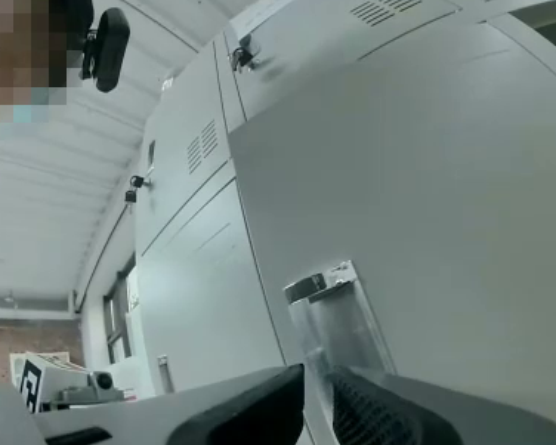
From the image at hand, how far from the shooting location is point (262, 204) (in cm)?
21.0

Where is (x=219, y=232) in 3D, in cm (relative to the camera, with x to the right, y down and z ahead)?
(-6.2, 1.0, 24.1)

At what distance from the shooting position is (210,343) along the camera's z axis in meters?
0.212

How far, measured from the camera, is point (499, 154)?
98 mm

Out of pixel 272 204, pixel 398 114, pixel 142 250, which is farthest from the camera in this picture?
pixel 142 250

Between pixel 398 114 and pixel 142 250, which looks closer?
pixel 398 114

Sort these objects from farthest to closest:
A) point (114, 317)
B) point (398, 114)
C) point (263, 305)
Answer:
1. point (114, 317)
2. point (263, 305)
3. point (398, 114)

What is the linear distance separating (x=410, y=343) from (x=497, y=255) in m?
0.073

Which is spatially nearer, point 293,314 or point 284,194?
point 293,314

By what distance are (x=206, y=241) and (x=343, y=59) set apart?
0.237m

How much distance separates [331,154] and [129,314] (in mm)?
3176

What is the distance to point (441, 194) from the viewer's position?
0.117 meters

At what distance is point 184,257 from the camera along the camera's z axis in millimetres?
277

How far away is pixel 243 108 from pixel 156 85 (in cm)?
166.0

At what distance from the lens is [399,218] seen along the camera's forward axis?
0.425 feet

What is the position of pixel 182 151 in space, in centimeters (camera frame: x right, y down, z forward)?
(-15.5, -11.7, 36.2)

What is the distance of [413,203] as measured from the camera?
12.7cm

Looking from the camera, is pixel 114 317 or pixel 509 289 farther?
pixel 114 317

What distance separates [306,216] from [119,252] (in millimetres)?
2996

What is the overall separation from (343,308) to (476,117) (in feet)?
0.524

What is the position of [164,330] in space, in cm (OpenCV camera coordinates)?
(-16.2, 14.2, 28.0)

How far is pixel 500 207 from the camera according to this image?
0.303 feet

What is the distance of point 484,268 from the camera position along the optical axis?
0.297 feet
